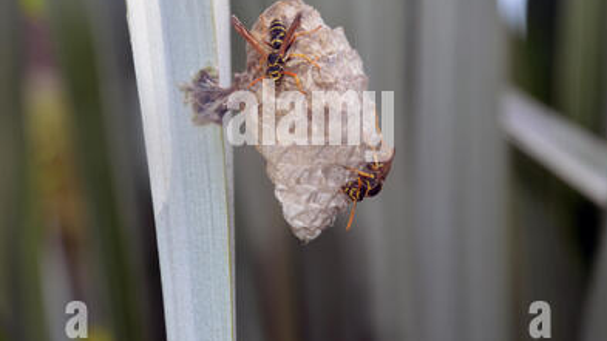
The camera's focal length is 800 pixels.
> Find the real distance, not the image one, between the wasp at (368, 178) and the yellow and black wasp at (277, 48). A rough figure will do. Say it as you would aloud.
three centimetres
